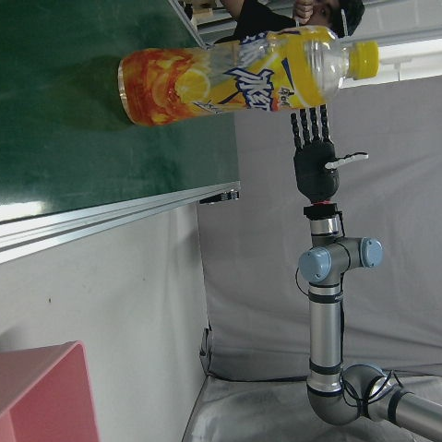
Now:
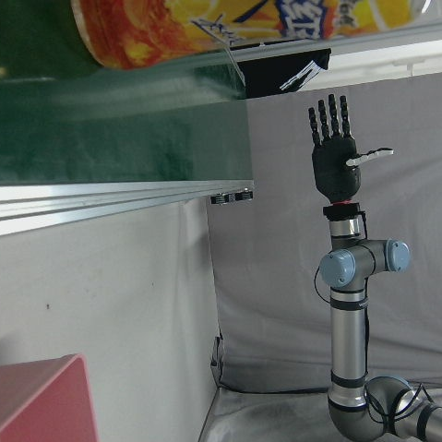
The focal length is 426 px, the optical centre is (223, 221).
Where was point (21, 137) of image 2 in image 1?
[44, 182]
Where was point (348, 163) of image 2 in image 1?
[327, 166]
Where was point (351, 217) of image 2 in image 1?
[329, 216]
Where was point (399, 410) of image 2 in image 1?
[371, 394]
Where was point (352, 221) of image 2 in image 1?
[330, 221]
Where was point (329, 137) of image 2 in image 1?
[310, 141]
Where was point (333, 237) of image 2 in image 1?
[313, 235]
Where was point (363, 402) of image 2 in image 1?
[338, 388]
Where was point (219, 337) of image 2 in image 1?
[208, 328]
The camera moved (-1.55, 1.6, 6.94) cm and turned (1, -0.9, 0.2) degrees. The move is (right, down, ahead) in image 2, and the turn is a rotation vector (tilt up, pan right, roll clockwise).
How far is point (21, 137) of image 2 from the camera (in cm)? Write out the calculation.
Same point in image 1: (44, 182)
Lens distortion: small
With the camera's turn undone = (44, 182) rotated by (-1, 0.9, -0.2) degrees = (52, 190)
Shift in y = 190 − 137 = 53 px
Pixels from centre = 190 − 221 = -31 px
Depth = (focal length × move down − pixels from centre × move ahead) ÷ shift = (426 × 1.6 − (-31) × 6.94) ÷ 53 = (681.6 − (-215.14)) ÷ 53 = 896.74 ÷ 53 = 16.9 cm
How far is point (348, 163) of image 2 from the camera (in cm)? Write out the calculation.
Same point in image 1: (327, 166)
Lens distortion: small
With the camera's turn undone = (327, 166) rotated by (-1, 0.9, -0.2) degrees = (334, 173)
Shift in x = 334 − 348 = -14 px
Pixels from centre = 334 − 223 = 111 px
Depth = (focal length × move right − pixels from centre × move ahead) ÷ shift = (426 × (-1.55) − 111 × 6.94) ÷ (-14) = (-660.3 − 770.34) ÷ (-14) = -1430.64 ÷ (-14) = 102.2 cm
